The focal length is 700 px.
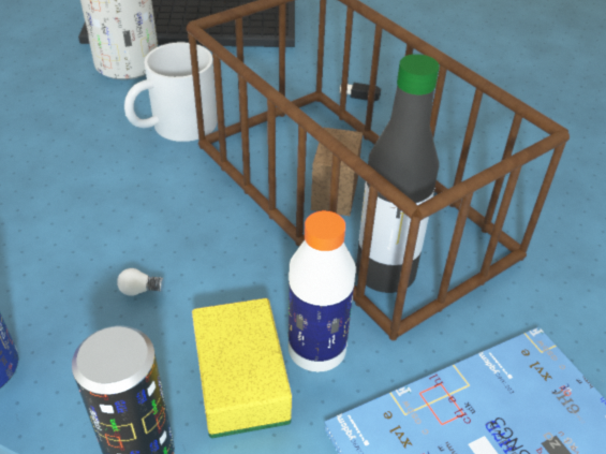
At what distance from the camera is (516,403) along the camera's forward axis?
0.577 m

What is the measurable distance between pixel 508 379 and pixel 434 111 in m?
0.281

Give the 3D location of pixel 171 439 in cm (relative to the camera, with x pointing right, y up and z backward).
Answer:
(-10.0, -16.1, -52.7)

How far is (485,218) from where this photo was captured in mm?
722

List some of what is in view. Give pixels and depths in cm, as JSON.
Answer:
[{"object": "sponge", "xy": [241, 368], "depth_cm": 55.7}, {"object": "bottle", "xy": [404, 169], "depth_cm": 56.9}, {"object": "mug", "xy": [175, 92], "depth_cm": 78.4}, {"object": "bulb", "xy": [138, 282], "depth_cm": 64.6}]

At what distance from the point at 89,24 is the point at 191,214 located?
31.0cm

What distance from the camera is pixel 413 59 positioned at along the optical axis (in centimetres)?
53.6

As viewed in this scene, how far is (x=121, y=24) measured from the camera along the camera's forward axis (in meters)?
0.861

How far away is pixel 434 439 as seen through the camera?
0.552 meters

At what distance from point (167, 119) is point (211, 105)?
0.054 meters

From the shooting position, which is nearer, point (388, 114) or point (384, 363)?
point (384, 363)

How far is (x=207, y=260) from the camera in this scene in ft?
2.283

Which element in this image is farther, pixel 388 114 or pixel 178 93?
pixel 388 114

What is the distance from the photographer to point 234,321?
59.1 centimetres

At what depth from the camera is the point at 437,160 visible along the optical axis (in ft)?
1.921

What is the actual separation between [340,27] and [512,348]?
0.592m

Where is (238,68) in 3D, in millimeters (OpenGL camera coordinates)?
(-60, 149, -658)
